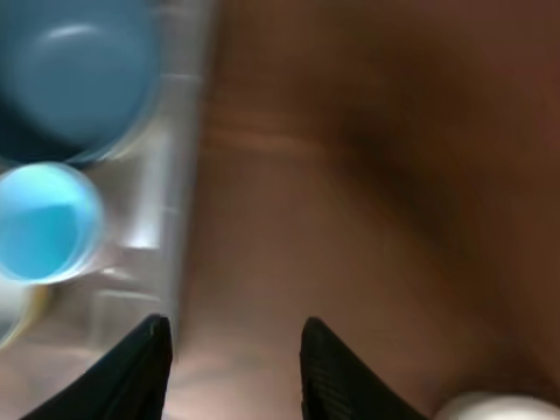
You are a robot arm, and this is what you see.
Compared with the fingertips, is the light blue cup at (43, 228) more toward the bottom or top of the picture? The light blue cup at (43, 228) is closer to the top edge than the fingertips.
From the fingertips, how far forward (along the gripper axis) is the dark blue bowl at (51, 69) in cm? The dark blue bowl is 28.6cm ahead.
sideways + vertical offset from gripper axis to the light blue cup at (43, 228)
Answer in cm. Go 12.7cm to the left and 4.7cm down.
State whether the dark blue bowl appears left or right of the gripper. Pretty sure it's left.
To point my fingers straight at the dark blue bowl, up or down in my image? Up from the camera's view.
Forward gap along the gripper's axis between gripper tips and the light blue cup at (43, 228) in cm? I'd say 15.3cm.
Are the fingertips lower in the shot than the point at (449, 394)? No.
